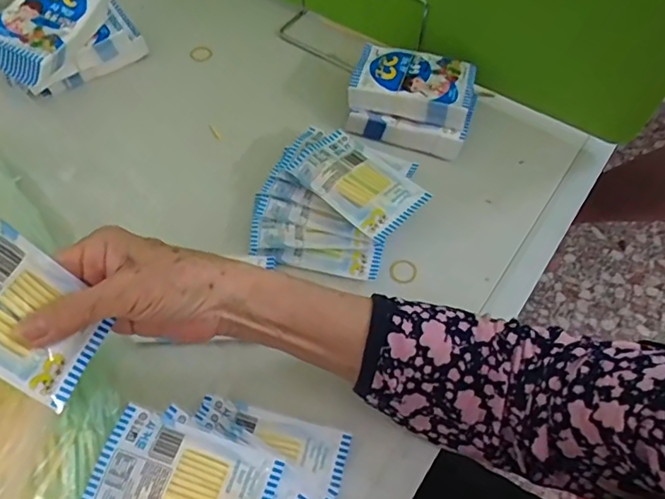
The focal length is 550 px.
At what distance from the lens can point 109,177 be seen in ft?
1.544

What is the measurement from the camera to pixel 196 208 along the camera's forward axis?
19.20 inches

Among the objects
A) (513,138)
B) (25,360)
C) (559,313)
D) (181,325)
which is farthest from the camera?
(559,313)

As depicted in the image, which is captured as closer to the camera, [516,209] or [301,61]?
[516,209]

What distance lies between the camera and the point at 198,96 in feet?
1.748

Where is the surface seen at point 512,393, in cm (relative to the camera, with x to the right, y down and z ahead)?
(10.8, 8.6, 33.2)

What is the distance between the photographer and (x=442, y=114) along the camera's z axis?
1.562 ft

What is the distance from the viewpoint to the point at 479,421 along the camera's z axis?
1.132 ft

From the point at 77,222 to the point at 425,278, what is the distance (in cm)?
28.6

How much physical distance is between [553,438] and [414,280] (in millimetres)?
160

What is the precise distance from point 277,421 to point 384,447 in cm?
7.6

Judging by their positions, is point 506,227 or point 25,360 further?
point 506,227

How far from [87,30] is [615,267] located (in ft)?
3.152

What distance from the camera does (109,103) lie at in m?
0.524

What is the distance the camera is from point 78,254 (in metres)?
0.304

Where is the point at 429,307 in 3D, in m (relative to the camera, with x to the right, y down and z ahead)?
(0.062, 0.037, 0.355)

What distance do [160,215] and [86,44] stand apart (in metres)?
0.185

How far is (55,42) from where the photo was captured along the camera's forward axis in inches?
18.77

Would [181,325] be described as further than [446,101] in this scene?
No

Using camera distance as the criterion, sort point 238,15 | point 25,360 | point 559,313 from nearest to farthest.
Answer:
1. point 25,360
2. point 238,15
3. point 559,313

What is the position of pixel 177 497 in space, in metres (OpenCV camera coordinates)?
(-0.092, 0.146, 0.323)

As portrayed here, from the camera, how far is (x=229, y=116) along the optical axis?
0.519 metres

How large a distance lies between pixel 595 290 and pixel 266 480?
855 millimetres
